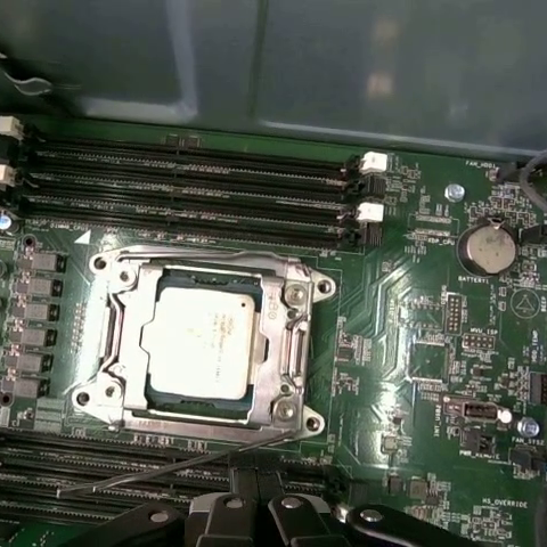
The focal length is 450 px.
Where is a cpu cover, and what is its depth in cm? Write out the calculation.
Location: (300, 343)
Edge pixels: (100, 336), (307, 353)
Apparent size = sqrt((307 - 100)**2 + (353 - 336)**2) = 208 px
Physical size ~ 8.3 cm
Distance = focal length * physical size / apparent size = 450 * 8.3 / 208 = 18.0 cm
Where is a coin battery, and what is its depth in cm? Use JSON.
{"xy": [486, 244], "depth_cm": 18.3}
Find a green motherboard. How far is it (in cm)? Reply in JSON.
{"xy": [426, 331], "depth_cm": 18.6}
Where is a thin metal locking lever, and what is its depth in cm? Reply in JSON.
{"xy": [177, 465], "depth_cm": 17.8}
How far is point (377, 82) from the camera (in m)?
0.15
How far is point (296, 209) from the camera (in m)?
0.19
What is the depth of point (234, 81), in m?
0.16
